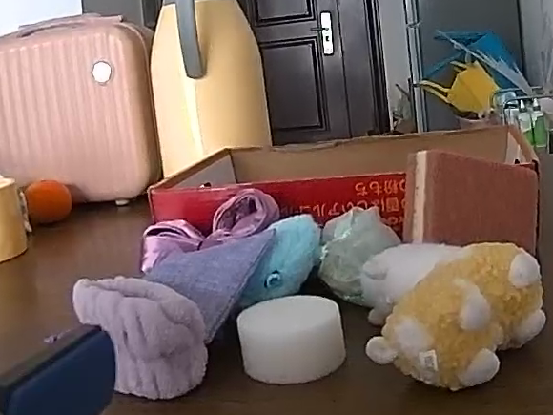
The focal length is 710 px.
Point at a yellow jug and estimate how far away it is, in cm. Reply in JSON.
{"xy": [206, 59], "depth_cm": 80.6}
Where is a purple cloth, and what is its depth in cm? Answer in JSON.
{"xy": [153, 326], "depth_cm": 35.5}
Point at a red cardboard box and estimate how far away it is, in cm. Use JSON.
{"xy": [323, 180], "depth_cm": 57.7}
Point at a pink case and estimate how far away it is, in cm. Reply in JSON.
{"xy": [52, 98], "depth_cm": 87.0}
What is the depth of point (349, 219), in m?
0.480
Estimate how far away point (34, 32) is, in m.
0.901
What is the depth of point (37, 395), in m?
0.105
